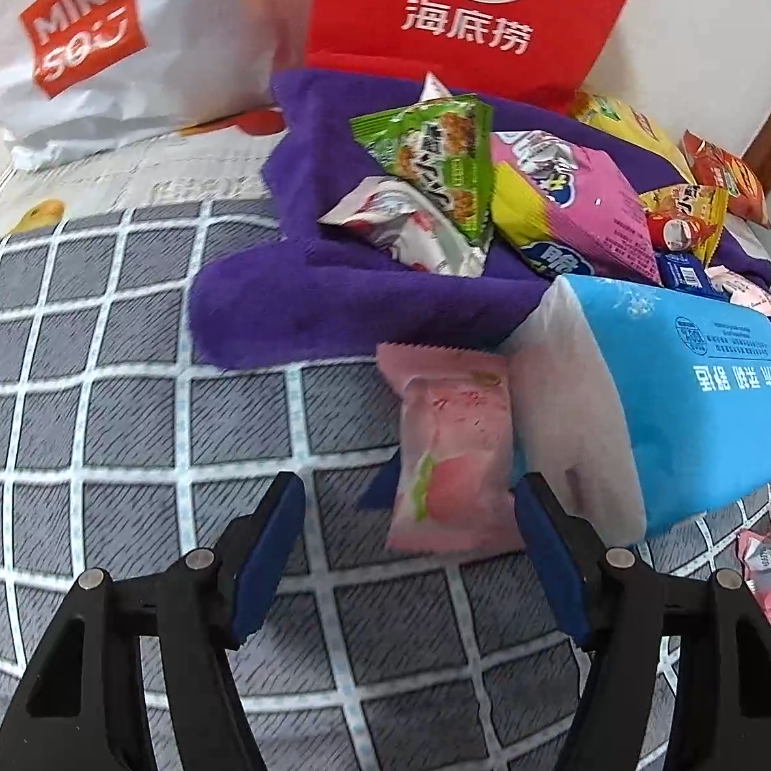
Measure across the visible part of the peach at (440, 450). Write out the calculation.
True size ≈ 3.7 cm
Edge pixels: (399, 453), (513, 447)
Apparent size = sqrt((513 - 399)^2 + (453 - 447)^2) = 114 px
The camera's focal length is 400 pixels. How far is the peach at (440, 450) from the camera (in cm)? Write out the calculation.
Distance from the camera = focal length * true size / apparent size = 400 * 3.7 / 114 = 13.0 cm
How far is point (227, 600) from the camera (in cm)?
6.3
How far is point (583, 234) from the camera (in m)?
0.146
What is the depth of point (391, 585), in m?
0.114
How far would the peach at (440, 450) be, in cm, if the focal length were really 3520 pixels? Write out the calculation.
Distance from the camera = focal length * true size / apparent size = 3520 * 3.7 / 114 = 114.2 cm
